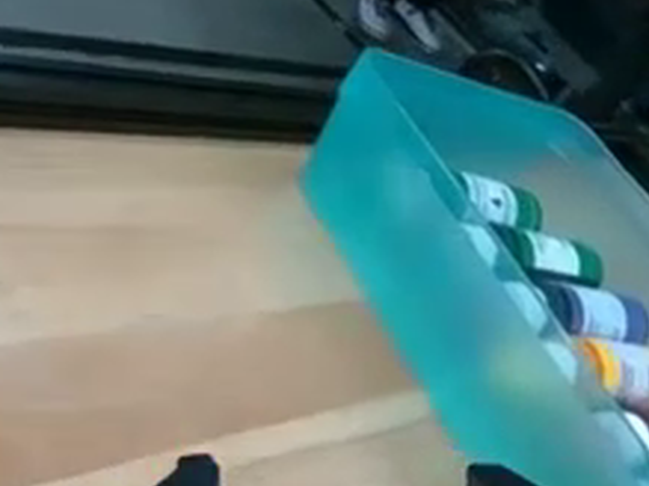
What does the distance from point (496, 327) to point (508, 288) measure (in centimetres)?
1.6

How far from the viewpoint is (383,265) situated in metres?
0.416

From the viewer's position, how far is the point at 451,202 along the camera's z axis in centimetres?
39.0

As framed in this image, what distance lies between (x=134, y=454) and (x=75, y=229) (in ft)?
0.315

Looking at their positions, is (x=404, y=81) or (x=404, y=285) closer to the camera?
(x=404, y=285)

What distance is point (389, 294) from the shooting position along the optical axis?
16.20 inches

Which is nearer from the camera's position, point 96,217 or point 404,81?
point 96,217

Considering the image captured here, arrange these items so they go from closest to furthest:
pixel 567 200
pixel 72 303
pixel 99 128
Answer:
pixel 72 303
pixel 99 128
pixel 567 200

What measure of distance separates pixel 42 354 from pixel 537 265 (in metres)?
0.261

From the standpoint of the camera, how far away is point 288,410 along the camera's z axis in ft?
1.100

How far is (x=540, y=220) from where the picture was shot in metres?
0.516

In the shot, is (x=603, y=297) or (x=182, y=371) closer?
(x=182, y=371)

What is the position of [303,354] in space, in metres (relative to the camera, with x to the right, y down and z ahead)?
(-0.008, 0.043, 0.364)

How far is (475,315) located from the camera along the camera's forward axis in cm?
37.9

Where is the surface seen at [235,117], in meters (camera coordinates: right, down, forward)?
(-0.042, -0.057, 0.448)

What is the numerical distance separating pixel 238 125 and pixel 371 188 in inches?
2.99

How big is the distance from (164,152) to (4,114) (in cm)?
7.7

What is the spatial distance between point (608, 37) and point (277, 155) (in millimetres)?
2162

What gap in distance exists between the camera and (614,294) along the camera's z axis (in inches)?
19.57

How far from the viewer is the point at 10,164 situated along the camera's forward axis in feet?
1.127

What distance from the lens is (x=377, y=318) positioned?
0.414 metres

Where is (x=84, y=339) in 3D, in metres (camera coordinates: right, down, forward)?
(-0.077, 0.031, 0.302)

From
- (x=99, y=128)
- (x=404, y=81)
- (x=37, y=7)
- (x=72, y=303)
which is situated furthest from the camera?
(x=37, y=7)
